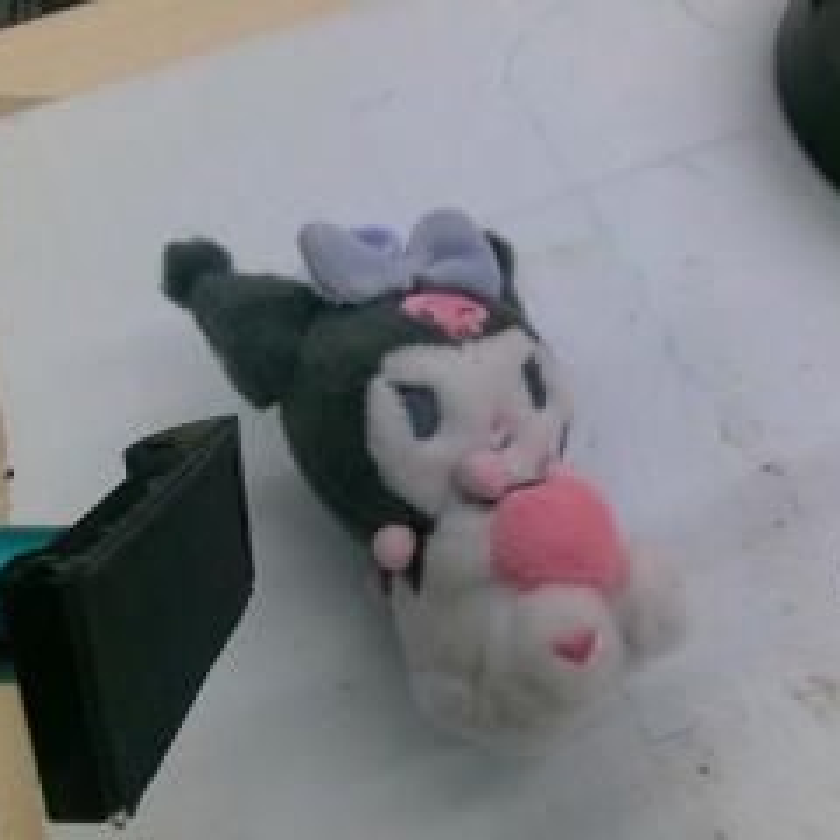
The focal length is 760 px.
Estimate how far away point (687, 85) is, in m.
0.248
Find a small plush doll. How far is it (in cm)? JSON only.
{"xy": [400, 362], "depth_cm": 14.9}
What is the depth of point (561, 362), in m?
0.209
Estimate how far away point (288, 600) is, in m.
0.187
